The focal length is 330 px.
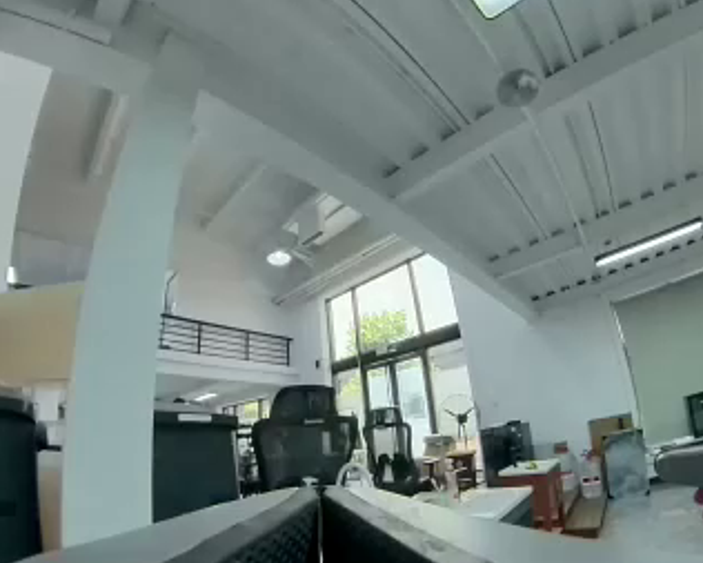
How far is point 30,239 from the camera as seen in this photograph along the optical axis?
4.486m

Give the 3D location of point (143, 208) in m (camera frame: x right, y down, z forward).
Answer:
(-0.628, -0.240, 0.919)

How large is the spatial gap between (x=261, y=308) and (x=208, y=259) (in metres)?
1.738

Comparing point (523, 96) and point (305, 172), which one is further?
point (305, 172)

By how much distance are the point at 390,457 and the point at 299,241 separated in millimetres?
4892

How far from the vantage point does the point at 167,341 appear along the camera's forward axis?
598.9 cm

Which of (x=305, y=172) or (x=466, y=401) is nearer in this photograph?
(x=305, y=172)

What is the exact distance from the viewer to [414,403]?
601.1cm

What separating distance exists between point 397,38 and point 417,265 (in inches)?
222.95

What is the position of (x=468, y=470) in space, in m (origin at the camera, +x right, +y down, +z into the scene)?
(1.821, 2.801, 4.504)

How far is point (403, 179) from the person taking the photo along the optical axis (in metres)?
2.325

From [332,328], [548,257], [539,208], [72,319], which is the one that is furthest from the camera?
[332,328]

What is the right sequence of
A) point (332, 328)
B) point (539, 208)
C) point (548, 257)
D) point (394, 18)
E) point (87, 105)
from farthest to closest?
point (332, 328)
point (87, 105)
point (548, 257)
point (539, 208)
point (394, 18)

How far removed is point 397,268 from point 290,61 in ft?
19.591

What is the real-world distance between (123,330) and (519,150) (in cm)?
260.5

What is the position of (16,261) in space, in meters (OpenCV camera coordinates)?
(-5.707, -0.538, 4.247)

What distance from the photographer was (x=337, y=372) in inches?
288.90

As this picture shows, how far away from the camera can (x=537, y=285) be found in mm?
4718

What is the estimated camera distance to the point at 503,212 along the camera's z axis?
2.988 meters

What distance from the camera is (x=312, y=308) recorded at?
27.378 ft

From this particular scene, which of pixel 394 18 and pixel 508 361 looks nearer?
pixel 394 18

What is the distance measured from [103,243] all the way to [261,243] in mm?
7093

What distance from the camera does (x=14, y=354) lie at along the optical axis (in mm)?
1470
